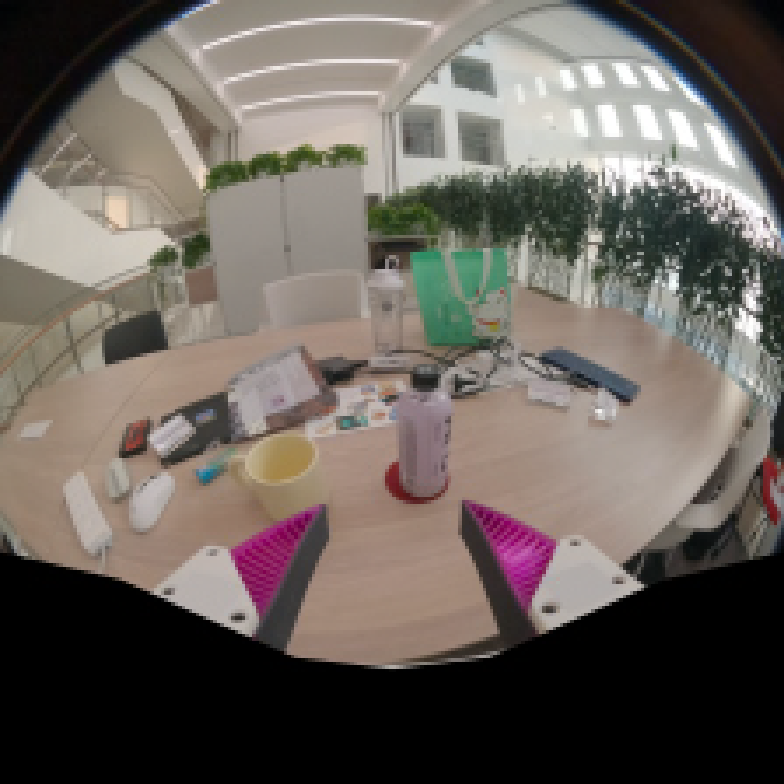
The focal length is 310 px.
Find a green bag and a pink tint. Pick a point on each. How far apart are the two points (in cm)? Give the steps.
Green bag: at (463, 292), depth: about 75.3 cm
Pink tint: at (421, 439), depth: about 31.7 cm
Offset in the image plane: about 34.2 cm
Depth offset = 75.3 - 31.7 = 43.6 cm
Straight-line distance = sqrt(offset in the image plane^2 + depth offset^2) = sqrt(34.2^2 + 43.6^2) = 55.4 cm
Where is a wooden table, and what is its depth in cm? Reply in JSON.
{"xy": [386, 579], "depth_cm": 28.6}
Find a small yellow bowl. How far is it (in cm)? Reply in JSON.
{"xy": [281, 463], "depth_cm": 39.4}
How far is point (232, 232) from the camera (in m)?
2.434
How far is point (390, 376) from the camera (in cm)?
69.2
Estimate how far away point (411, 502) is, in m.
0.383
